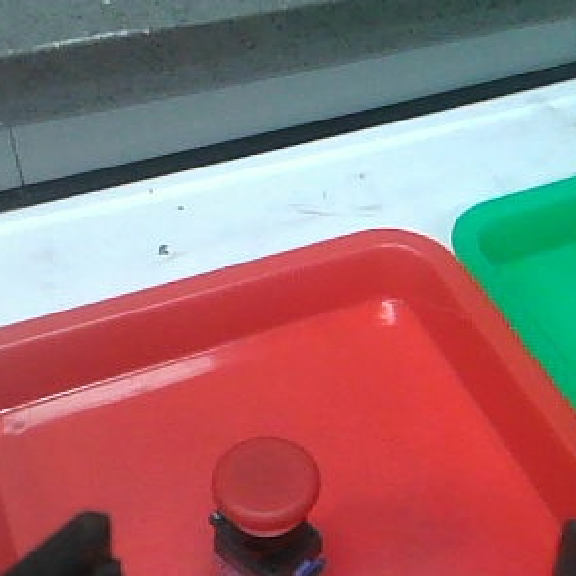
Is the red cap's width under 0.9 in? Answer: Nope
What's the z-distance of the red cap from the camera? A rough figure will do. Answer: 13 in
